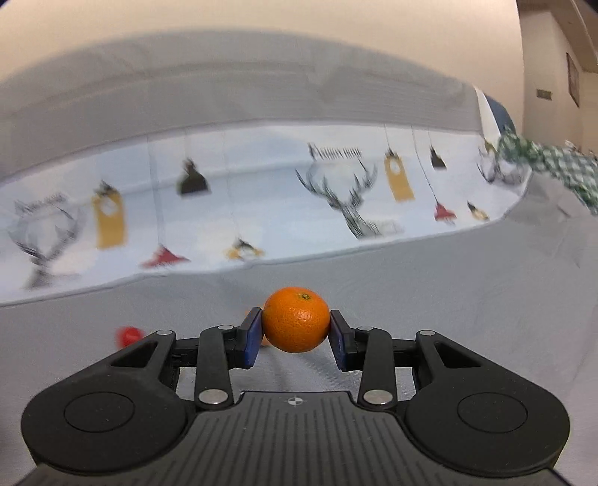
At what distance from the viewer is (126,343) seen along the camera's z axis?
0.23m

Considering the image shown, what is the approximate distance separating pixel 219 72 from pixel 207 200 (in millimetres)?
250

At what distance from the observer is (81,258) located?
0.38m

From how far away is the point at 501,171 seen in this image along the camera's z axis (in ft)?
2.26

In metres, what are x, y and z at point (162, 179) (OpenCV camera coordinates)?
(-0.236, -0.124, 0.441)

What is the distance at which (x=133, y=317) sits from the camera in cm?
28.4

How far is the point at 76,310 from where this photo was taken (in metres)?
0.28

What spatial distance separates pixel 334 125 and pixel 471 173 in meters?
0.46

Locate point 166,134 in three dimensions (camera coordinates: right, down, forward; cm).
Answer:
(-23.1, -20.5, 42.7)

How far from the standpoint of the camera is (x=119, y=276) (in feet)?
1.17

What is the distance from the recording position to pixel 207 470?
0.114 ft

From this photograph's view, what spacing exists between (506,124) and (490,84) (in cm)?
18.8

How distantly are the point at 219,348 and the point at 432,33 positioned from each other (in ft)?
3.53

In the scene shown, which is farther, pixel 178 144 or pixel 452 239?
pixel 452 239

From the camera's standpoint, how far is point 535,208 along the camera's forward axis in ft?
1.93

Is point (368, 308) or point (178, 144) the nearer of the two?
point (368, 308)

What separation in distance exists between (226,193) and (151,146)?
0.540ft

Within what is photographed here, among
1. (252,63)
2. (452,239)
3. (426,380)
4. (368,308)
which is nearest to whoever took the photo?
(426,380)

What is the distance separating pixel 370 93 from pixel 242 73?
11.78 inches

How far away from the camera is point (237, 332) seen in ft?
0.34

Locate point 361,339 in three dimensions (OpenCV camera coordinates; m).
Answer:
(0.024, 0.033, 0.099)

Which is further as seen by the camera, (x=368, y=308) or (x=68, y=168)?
(x=68, y=168)

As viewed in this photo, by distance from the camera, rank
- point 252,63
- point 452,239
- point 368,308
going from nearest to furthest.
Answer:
point 368,308 → point 252,63 → point 452,239
